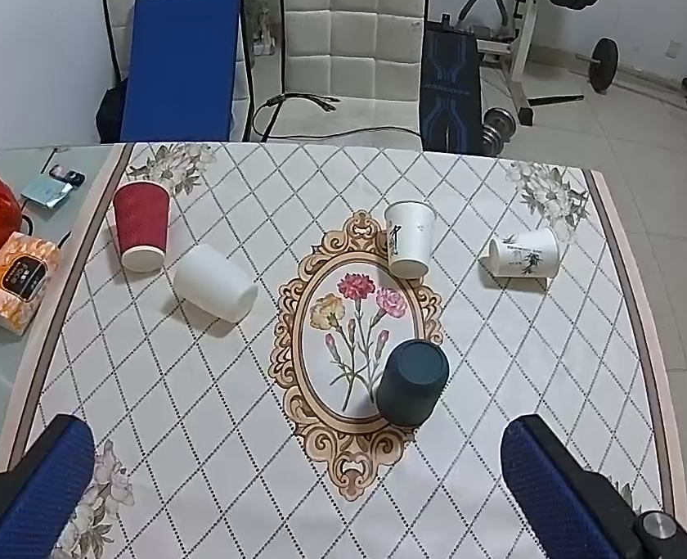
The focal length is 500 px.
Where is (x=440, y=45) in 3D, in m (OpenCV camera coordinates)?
(0.445, -1.021, 2.021)

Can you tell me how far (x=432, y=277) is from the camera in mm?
691

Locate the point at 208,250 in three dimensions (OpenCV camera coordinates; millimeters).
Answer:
(-170, -36, 617)

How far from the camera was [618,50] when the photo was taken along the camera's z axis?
2290 mm

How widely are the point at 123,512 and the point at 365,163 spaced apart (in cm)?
63.0

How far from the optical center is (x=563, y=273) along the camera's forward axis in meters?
0.70

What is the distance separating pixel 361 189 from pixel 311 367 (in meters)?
0.31

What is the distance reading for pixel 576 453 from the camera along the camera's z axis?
1.809ft

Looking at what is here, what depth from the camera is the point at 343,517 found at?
1.662 feet

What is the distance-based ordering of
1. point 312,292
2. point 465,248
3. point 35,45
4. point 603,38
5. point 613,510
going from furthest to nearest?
point 603,38
point 35,45
point 465,248
point 312,292
point 613,510

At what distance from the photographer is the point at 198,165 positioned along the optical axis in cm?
80.3

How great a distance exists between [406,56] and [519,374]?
1.02 meters

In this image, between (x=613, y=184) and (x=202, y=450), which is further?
(x=613, y=184)

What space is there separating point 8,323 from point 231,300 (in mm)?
323

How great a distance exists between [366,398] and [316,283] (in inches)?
6.90

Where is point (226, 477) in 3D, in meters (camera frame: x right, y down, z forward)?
(-0.128, 0.224, 0.525)

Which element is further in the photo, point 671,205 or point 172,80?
point 671,205

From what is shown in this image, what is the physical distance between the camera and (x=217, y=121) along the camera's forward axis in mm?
1206

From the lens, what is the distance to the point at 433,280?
0.69 m

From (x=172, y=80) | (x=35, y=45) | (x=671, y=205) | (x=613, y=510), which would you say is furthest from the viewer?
(x=671, y=205)

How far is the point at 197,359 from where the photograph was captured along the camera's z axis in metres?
0.61

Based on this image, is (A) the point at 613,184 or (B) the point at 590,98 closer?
(A) the point at 613,184

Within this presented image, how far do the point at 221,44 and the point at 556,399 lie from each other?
43.88 inches
